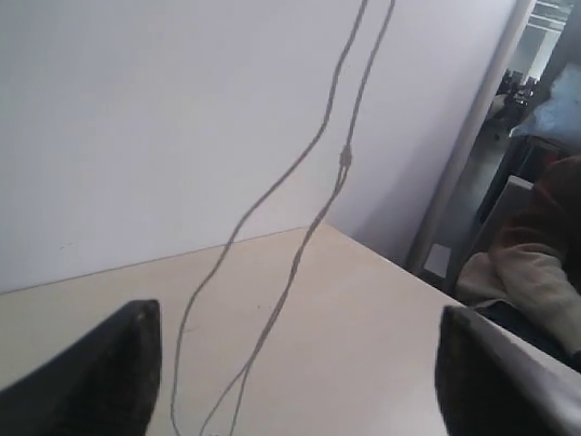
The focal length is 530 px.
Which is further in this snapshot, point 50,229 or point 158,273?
point 158,273

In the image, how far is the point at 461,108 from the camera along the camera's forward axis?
126.5 cm

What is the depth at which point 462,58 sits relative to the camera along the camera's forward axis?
1.13 m

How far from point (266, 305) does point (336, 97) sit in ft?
1.14

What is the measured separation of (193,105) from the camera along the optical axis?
2.033 ft

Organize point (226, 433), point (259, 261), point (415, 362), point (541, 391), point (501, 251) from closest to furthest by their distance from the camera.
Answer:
point (541, 391) → point (226, 433) → point (415, 362) → point (259, 261) → point (501, 251)

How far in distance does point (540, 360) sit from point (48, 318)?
646mm

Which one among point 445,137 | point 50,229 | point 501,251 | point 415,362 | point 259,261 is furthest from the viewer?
point 445,137

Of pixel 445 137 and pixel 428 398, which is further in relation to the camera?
pixel 445 137

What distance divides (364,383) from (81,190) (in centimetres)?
37.5

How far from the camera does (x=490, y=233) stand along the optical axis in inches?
52.51

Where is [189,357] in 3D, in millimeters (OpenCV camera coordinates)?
(-106, 146, 568)

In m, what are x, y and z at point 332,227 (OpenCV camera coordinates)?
(0.080, 0.018, 1.021)

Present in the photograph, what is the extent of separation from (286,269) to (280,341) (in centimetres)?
18.4

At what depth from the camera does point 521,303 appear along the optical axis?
3.335 feet

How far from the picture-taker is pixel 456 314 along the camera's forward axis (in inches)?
4.39

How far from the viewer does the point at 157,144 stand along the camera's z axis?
2.000 feet

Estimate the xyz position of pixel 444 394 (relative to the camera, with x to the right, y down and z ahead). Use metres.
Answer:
(0.033, 0.038, 0.115)

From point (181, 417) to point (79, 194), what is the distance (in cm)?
25.2

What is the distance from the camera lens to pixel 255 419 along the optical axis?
20.23 inches

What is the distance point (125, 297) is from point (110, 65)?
0.27 m

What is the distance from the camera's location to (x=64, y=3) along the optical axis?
1.489 ft

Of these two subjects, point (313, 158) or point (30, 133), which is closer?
point (30, 133)
